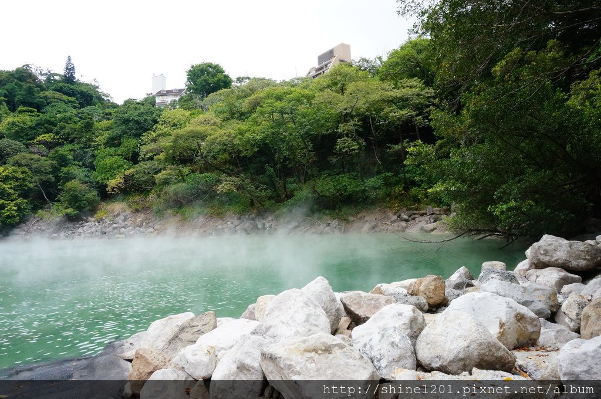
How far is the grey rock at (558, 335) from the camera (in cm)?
317.2
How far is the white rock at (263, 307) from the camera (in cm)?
466.6
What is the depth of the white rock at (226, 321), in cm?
487.9
